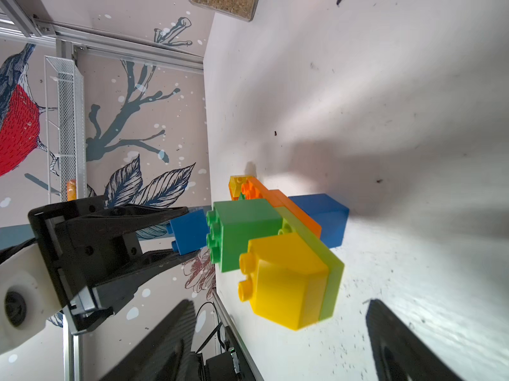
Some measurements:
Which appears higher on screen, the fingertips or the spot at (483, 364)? the fingertips
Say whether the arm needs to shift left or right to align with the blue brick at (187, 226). left
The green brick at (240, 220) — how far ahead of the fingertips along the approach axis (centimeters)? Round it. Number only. 4
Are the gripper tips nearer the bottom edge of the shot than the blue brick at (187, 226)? yes
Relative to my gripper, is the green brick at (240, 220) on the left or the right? left
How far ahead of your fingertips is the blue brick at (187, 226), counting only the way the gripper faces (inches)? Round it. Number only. 3
